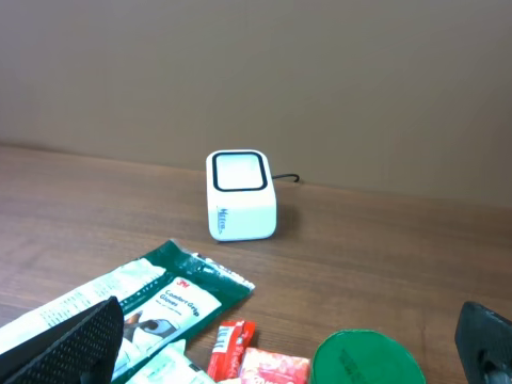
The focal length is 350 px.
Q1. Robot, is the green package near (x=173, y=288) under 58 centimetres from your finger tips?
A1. Yes.

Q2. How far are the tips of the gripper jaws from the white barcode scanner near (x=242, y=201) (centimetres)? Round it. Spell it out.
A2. Thirty-six centimetres.

